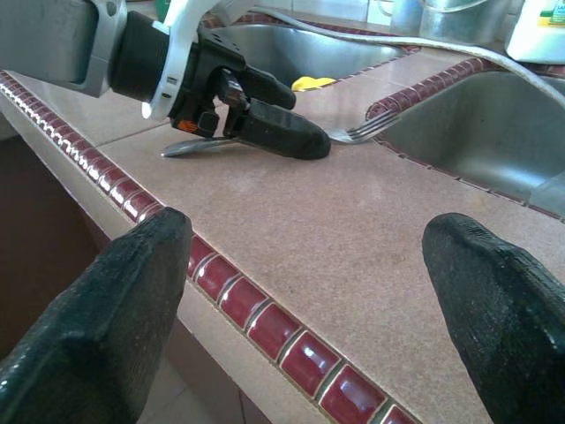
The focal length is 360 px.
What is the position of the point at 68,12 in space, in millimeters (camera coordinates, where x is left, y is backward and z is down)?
(100, -165, -91)

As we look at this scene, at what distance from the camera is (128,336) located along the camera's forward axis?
6.0 cm

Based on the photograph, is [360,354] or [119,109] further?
[119,109]

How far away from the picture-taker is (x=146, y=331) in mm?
68

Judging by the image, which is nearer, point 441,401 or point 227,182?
point 441,401

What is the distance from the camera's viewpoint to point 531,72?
42.4 cm

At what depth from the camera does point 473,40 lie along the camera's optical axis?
454mm

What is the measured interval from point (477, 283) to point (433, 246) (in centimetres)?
2.1

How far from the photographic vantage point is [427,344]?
13.5cm

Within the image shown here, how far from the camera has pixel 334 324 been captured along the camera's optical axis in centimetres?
14.3

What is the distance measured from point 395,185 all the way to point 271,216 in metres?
0.082

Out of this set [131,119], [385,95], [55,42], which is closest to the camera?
[55,42]

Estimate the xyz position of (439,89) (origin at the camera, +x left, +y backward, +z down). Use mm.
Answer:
(-171, -387, -129)

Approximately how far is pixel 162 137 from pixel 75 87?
0.328ft

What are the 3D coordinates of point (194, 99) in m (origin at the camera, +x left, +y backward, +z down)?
(0.053, -0.213, -0.065)

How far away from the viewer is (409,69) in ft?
1.378

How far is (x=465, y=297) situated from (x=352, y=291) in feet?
0.260

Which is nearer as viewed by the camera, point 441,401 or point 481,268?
point 481,268

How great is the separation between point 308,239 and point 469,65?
388mm

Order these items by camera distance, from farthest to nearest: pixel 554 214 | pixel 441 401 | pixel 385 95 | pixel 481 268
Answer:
1. pixel 385 95
2. pixel 554 214
3. pixel 441 401
4. pixel 481 268

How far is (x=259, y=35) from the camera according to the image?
720mm

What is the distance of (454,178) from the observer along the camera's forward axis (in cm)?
22.6

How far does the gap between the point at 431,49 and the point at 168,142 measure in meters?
0.399
